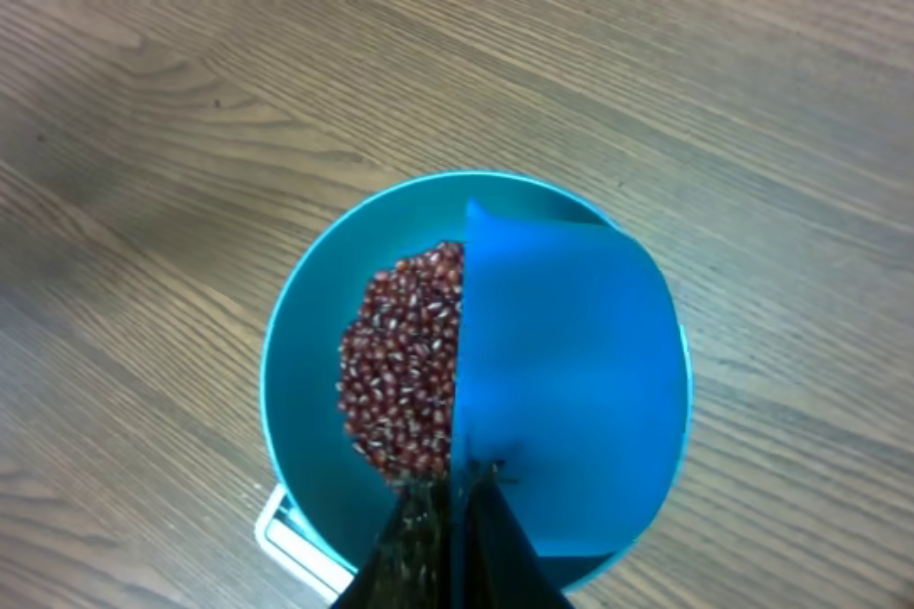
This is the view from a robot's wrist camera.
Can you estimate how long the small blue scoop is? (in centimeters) 6.8 centimeters.
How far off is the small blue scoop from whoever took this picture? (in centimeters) 10.2 centimeters.
